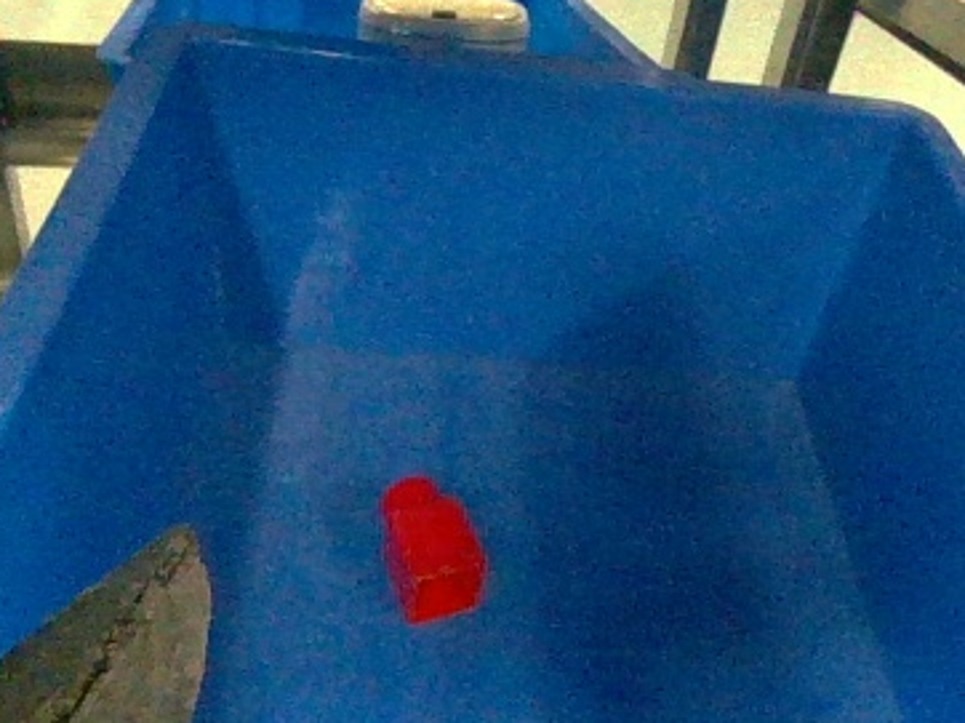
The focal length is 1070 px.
(1) How far must I translate sideways so my jaws align with the red block seen at column 433, row 550?
[1] 65 millimetres to the left [2] 65 millimetres to the right
Solution: [1] 65 millimetres to the left
(2) tcp to the red block seen at column 433, row 550 along the approach axis, how far
[1] 263 millimetres [2] 130 millimetres [3] 533 millimetres
Solution: [1] 263 millimetres
